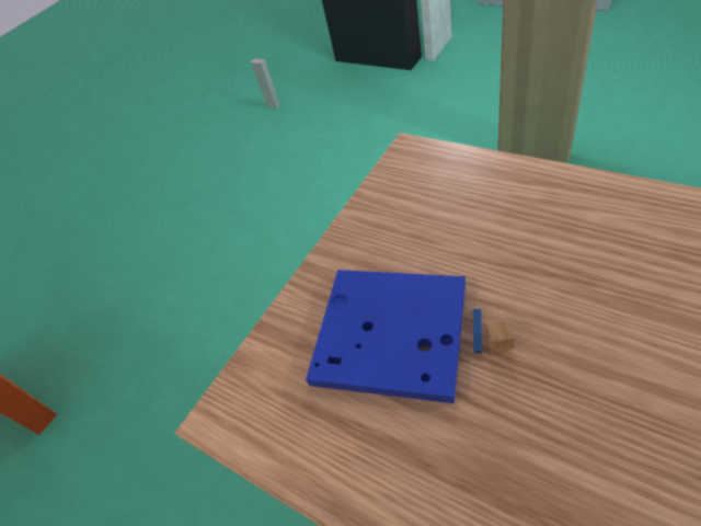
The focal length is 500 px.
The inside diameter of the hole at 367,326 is 1.8 centimetres.
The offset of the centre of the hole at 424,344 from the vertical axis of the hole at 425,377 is 5.1 centimetres.
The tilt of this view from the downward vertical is 41 degrees.
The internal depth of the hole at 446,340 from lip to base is 1.0 centimetres.
